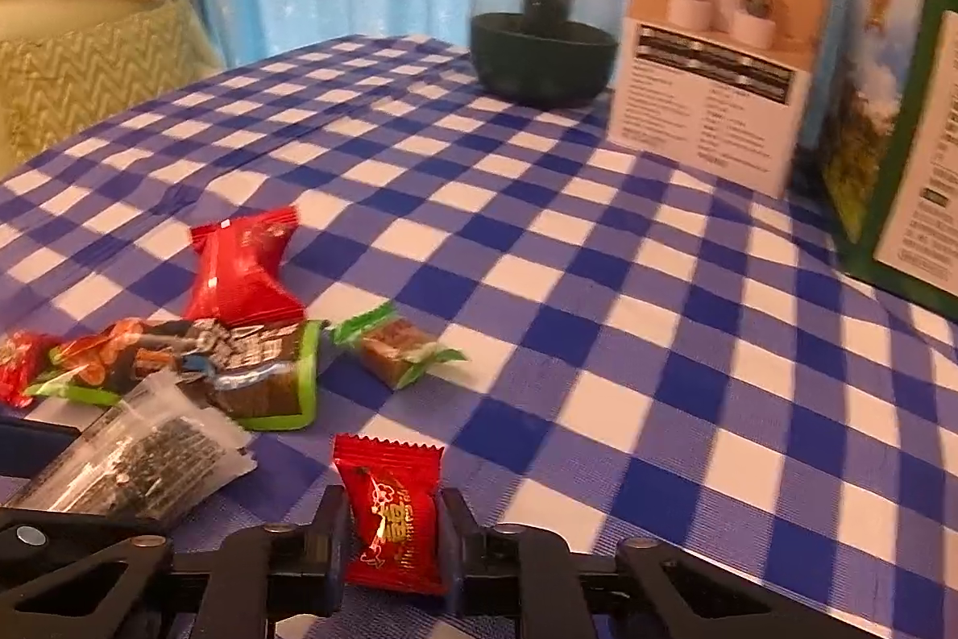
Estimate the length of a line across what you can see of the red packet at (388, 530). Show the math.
Actual span ≈ 3.7 cm
Edges: (387, 441), (389, 589)
Span in pixels = sqrt((389 - 387)^2 + (589 - 441)^2) = 148 px
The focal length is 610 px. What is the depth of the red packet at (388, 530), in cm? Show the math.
Depth = focal length * actual span / span in pixels = 610 * 3.7 / 148 = 15.2 cm
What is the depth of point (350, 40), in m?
0.617
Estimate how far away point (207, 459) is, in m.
0.165
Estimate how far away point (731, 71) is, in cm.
31.2
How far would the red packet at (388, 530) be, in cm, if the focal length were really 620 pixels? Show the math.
Depth = focal length * actual span / span in pixels = 620 * 3.7 / 148 = 15.5 cm
